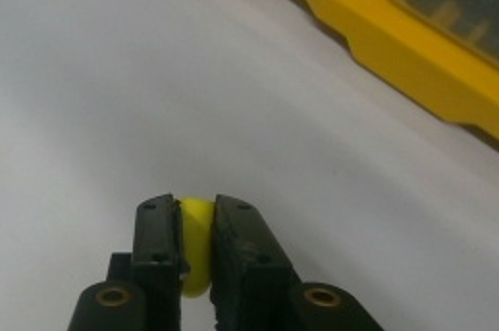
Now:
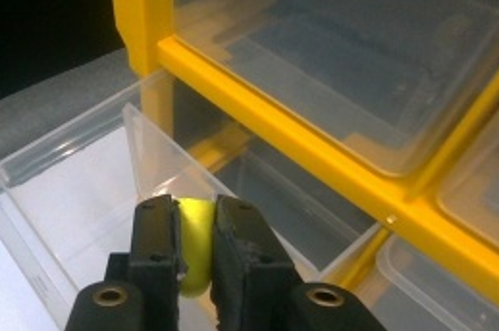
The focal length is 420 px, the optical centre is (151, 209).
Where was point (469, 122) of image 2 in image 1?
out of view
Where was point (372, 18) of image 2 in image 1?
out of view
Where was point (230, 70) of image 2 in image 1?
out of view
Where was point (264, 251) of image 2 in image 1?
on the gripper
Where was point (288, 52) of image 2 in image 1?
out of view
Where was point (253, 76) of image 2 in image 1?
out of view
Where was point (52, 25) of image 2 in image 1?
out of view
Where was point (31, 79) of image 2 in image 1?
out of view
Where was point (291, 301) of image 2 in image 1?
on the gripper
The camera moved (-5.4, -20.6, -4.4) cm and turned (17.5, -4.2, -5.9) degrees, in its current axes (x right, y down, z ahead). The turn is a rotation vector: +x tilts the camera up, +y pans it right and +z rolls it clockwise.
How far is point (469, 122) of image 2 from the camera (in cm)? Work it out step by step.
Match in image 1: out of view, so can't triangulate
Depth by eye ≈ 10.4 cm
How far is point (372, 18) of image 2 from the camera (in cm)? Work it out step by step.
Match in image 1: out of view, so can't triangulate
Depth by eye ≈ 11.5 cm
